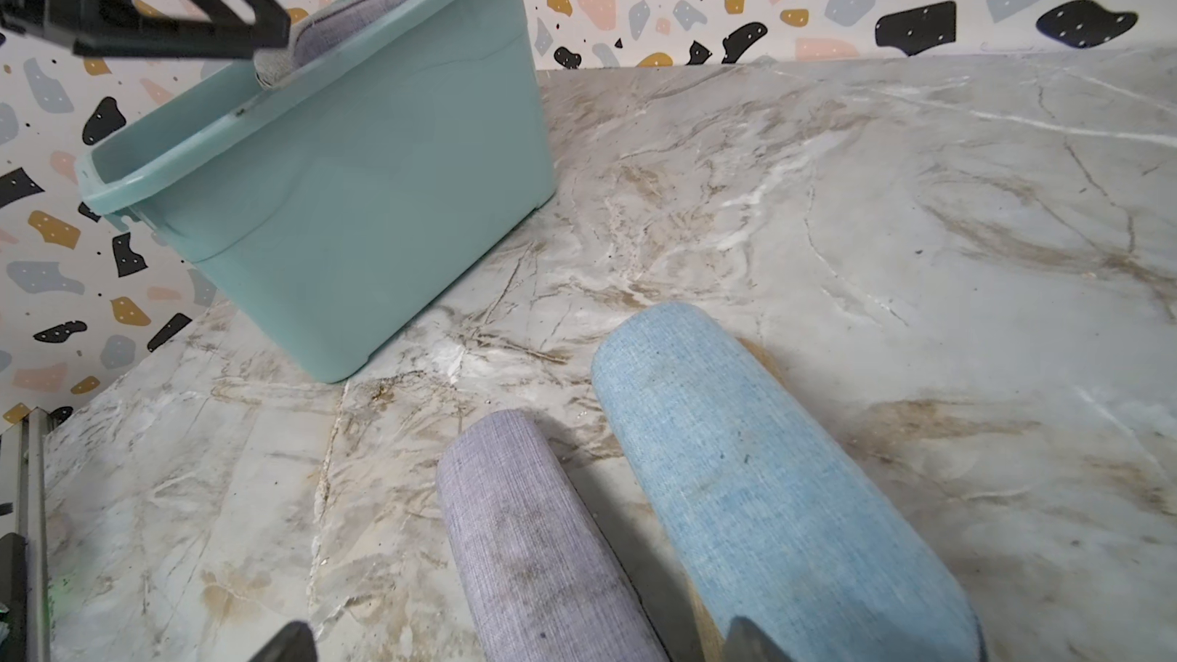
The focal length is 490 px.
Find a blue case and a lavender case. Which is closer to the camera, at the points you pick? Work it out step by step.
Blue case: at (775, 507), depth ≈ 14.7 cm
Lavender case: at (555, 599), depth ≈ 18.1 cm
Depths: 14.7 < 18.1
Answer: blue case
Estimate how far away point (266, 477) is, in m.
0.335
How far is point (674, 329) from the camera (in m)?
0.205
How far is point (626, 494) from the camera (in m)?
0.237
